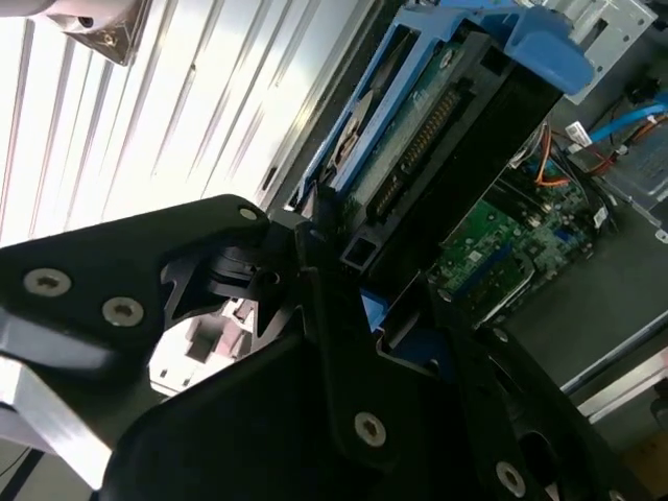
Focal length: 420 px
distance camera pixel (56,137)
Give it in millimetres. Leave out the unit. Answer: 471
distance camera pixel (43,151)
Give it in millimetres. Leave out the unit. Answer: 482
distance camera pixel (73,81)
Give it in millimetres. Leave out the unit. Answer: 437
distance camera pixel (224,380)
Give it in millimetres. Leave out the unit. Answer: 70
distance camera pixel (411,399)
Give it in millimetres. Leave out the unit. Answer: 83
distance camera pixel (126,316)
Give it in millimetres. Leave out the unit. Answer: 69
